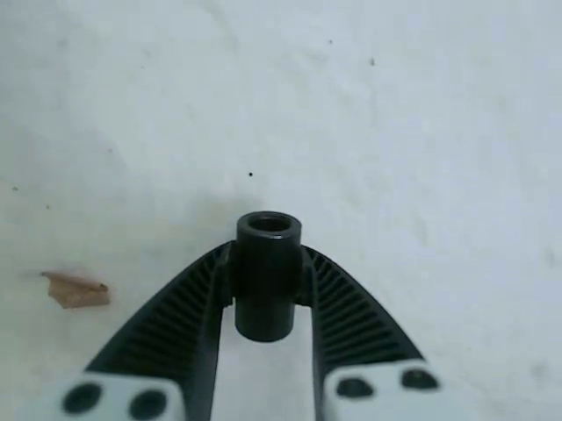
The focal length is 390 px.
The estimated depth of the sleeve from the camera is 5 in.
To fit around the sleeve, the fingers should spread 1 in.
